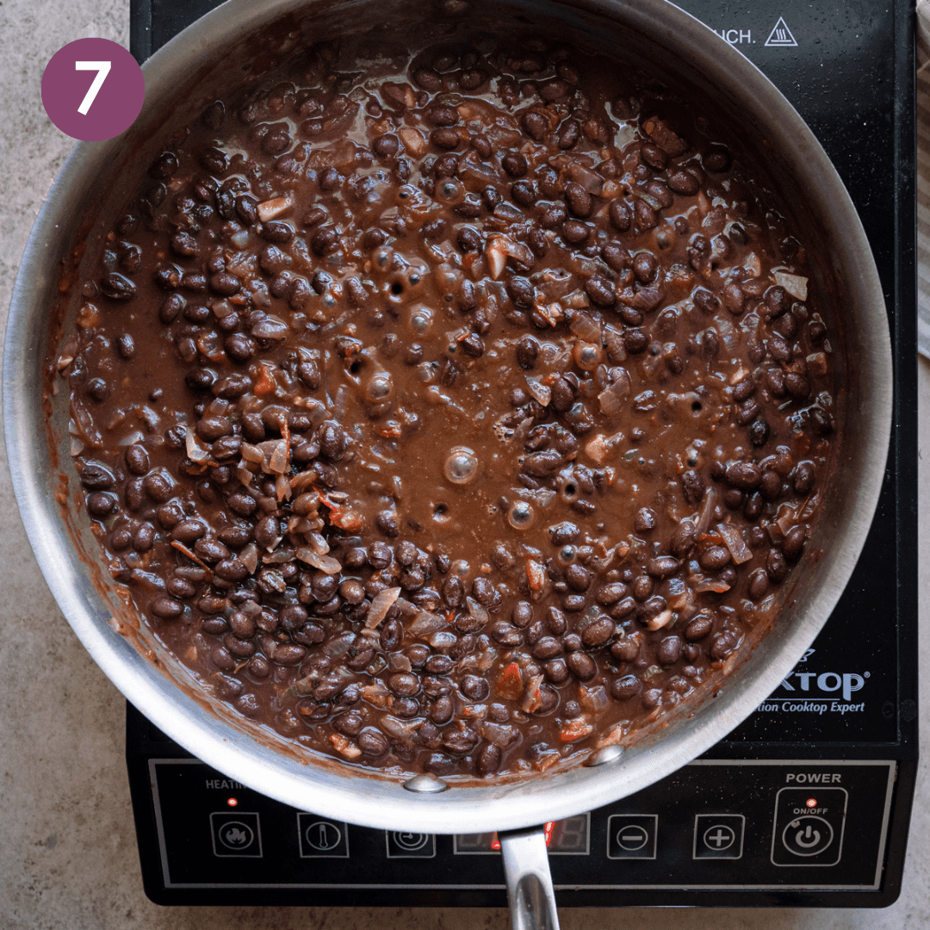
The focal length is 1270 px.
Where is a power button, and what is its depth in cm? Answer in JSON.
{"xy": [809, 826], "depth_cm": 46.9}
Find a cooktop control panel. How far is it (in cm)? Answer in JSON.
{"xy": [582, 847], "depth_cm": 47.2}
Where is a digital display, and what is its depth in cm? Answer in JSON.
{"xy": [555, 839], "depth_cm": 47.1}
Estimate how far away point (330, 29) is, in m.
0.432
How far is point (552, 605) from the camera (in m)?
0.436
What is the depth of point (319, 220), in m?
0.429
